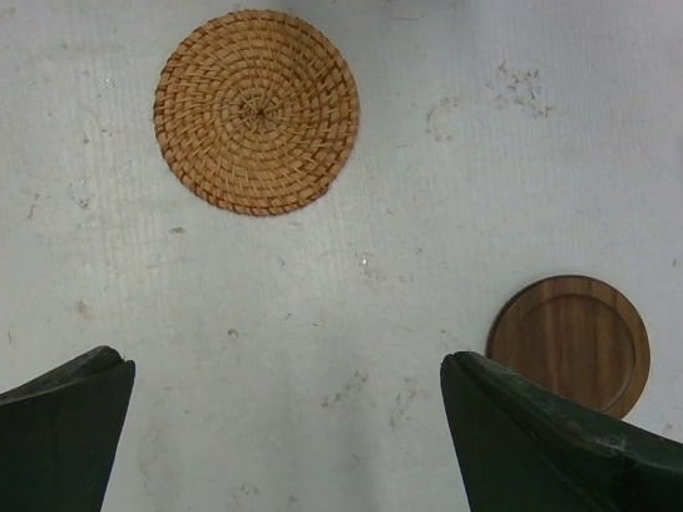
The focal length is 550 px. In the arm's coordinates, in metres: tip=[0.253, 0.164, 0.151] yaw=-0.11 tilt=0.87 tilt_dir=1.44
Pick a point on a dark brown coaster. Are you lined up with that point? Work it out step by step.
Dark brown coaster: pixel (569, 339)
Where the gripper would land if it went straight down: (280, 329)
Gap right in the picture ~ 0.158 m
Gap up in the picture ~ -0.006 m
Picture right, in the arm's axes = (cos(yaw), sin(yaw)) = (cos(-0.11), sin(-0.11)) = (0.994, -0.110)
Picture up, in the arm's axes = (-sin(yaw), cos(yaw)) = (0.110, 0.994)
Move = gap right * picture right + gap up * picture up = 0.158 * (0.994, -0.110) + (-0.006) * (0.110, 0.994) = (0.156, -0.023) m
Target = tip + move = (0.253, 0.164) + (0.156, -0.023) = (0.409, 0.141) m
Distance to move = sqrt(0.156**2 + (-0.023)**2) = 0.158 m
Lined up (within 0.02 m)? 0.158 >= 0.02, so no
